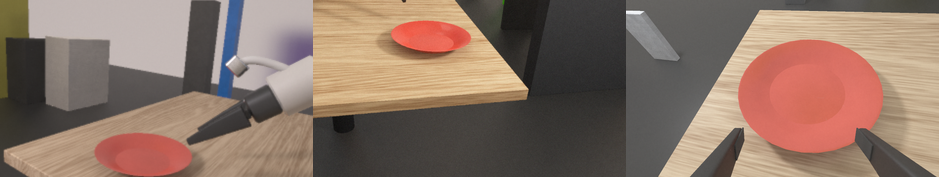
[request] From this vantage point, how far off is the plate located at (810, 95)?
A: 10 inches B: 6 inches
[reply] A
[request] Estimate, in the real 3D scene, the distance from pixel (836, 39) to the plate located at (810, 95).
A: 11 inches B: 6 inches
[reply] B
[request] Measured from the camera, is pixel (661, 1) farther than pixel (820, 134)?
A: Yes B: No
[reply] A
